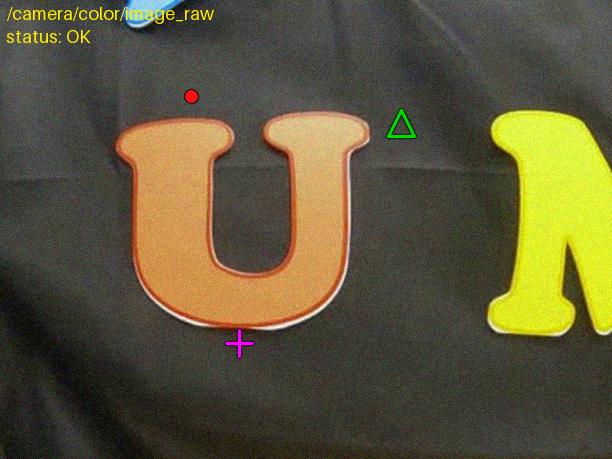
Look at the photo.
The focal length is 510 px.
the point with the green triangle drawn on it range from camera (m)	0.57
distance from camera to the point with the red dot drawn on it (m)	0.62
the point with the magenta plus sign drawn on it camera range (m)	0.58
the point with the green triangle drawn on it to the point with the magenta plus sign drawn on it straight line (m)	0.35
